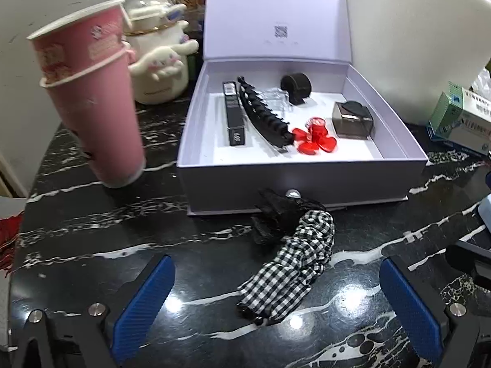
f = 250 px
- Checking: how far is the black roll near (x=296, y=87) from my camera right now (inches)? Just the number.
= 12.7
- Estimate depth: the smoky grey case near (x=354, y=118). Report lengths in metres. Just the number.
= 0.285
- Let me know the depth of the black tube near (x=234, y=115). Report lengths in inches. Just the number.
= 10.8
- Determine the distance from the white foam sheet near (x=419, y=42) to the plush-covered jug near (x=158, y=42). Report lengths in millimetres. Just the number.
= 355
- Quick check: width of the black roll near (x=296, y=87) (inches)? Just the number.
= 1.4
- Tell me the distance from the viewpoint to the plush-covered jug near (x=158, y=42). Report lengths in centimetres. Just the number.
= 26.2
